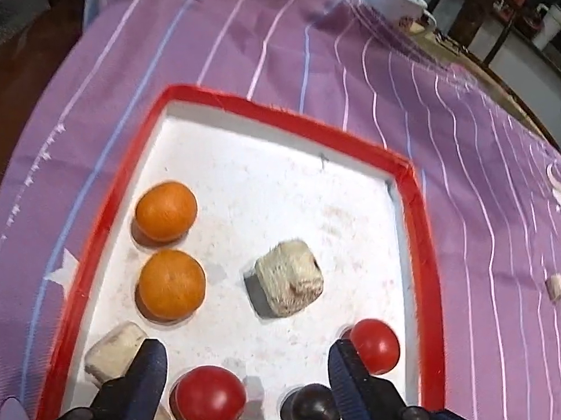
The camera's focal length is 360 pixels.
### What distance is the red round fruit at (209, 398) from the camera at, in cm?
14.6 cm.

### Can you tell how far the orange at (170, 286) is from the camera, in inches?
6.5 in.

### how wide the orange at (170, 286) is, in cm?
3.3 cm.

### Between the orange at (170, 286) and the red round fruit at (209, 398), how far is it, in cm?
5.6 cm.

